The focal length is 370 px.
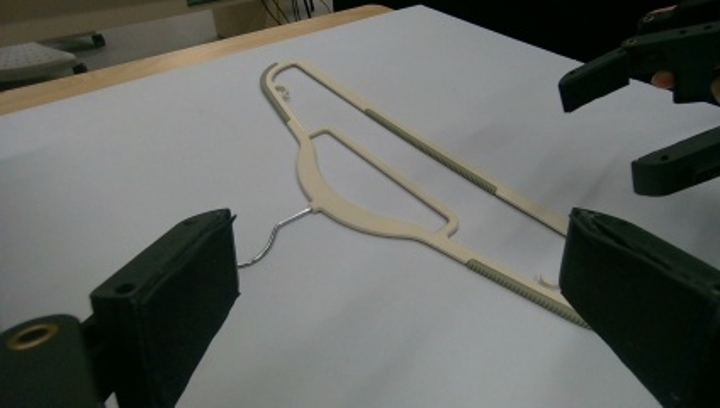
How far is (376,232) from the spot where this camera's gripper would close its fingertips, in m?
0.133

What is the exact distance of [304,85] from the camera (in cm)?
38.8

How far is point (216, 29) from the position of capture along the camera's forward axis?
6.403 feet

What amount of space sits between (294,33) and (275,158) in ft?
1.059

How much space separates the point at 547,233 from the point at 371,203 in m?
0.126

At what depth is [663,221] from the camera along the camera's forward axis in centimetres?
27.3

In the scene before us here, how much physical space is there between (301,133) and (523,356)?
0.773 ft

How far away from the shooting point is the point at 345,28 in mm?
516

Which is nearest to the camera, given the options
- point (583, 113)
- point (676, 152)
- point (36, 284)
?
point (676, 152)

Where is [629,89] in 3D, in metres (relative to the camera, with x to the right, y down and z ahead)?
(0.317, -0.136, 0.432)

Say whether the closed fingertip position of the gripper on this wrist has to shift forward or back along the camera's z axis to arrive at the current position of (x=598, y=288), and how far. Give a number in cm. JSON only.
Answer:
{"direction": "back", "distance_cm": 3.6}

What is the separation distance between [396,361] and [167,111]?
298 mm

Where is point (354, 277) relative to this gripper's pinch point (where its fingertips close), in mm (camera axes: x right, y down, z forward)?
(-13, 37, 108)

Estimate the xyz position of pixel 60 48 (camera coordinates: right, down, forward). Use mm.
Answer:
(-1364, -707, 1661)

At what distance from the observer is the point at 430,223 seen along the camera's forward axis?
0.258 m

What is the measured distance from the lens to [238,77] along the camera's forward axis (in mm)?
393

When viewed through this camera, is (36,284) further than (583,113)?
No

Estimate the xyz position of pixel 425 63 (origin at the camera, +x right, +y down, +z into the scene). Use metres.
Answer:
(0.079, -0.171, 0.447)

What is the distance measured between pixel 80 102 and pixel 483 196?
369 mm

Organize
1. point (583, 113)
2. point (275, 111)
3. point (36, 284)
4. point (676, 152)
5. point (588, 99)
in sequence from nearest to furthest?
point (676, 152), point (36, 284), point (588, 99), point (275, 111), point (583, 113)

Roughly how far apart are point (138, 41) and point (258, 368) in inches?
84.47

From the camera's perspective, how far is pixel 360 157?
30.7 cm

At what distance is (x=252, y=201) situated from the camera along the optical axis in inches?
10.34

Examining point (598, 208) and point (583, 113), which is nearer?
point (598, 208)

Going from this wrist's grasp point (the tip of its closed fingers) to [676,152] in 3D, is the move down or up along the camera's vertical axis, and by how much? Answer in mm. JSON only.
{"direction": "up", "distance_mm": 31}

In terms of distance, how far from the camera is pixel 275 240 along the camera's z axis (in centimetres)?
23.8
